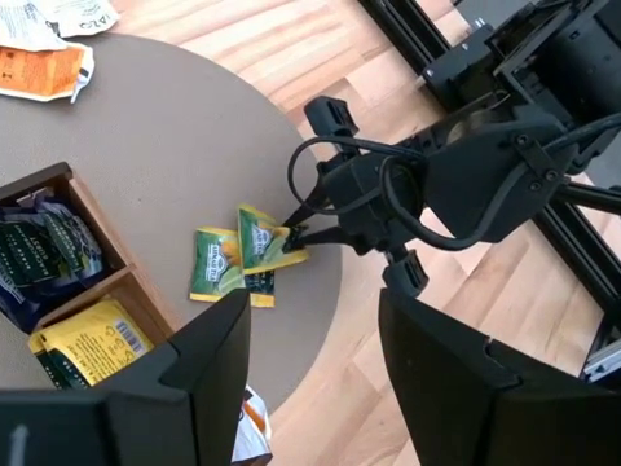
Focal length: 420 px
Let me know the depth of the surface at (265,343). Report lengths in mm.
361
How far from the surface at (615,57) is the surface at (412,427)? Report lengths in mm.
278
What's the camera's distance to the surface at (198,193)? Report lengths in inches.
14.7
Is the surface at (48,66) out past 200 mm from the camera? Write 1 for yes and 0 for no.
1
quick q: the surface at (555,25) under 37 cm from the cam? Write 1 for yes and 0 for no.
1
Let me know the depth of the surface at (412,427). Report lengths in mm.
88
